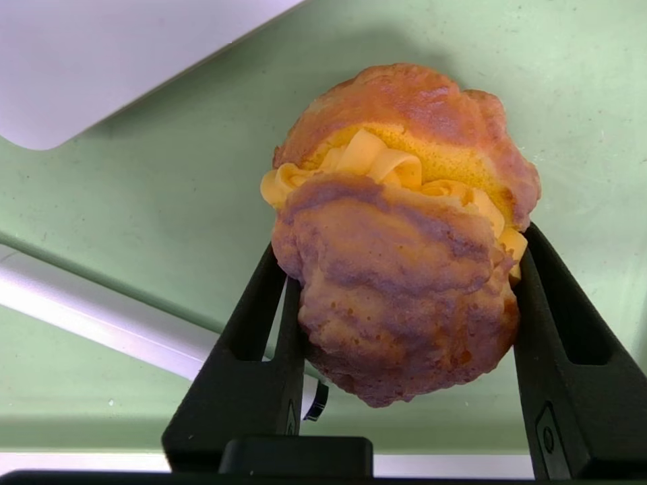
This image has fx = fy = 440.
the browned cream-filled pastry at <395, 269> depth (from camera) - 8.5 cm
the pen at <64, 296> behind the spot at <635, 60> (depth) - 4.4 cm
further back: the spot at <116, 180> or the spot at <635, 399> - The spot at <116, 180>
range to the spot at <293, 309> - 10.1 cm
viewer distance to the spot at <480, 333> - 9.4 cm
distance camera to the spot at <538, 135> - 11.7 cm
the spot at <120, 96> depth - 10.0 cm
